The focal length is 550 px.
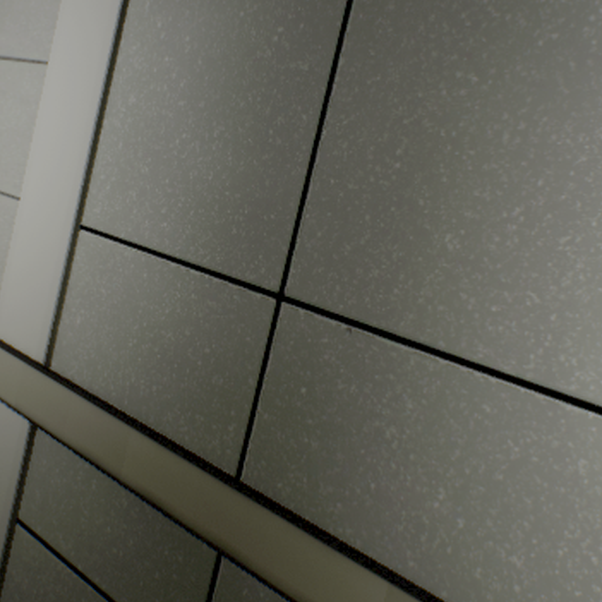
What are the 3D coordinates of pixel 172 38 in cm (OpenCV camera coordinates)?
(-38, -78, 150)

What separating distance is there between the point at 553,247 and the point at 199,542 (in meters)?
1.14

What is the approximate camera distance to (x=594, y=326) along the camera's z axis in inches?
43.0

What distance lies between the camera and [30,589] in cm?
188

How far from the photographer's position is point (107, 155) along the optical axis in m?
1.64

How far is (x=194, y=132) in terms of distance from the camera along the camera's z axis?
1.48m

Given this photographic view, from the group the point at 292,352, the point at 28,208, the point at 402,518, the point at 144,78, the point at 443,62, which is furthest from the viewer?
the point at 28,208

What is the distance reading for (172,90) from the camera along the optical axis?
151 cm

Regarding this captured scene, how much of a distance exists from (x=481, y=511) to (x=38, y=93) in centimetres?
180

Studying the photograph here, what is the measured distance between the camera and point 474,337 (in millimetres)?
1191

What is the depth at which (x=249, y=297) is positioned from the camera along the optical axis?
1.43 metres

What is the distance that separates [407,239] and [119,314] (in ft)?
2.97

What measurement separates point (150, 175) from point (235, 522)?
0.95m

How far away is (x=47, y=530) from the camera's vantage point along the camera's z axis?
1.83m

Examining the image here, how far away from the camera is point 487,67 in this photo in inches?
44.3

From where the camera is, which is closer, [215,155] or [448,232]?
[448,232]

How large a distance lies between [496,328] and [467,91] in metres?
0.50

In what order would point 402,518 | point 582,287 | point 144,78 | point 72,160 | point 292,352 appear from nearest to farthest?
1. point 582,287
2. point 402,518
3. point 292,352
4. point 144,78
5. point 72,160

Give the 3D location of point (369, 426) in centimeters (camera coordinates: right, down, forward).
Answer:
(15, 27, 131)

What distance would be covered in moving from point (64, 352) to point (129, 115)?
0.79m

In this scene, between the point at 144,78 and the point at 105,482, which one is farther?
the point at 105,482

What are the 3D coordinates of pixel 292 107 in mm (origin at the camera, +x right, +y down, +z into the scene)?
(-23, -497, 1338)

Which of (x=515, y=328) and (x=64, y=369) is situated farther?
(x=64, y=369)
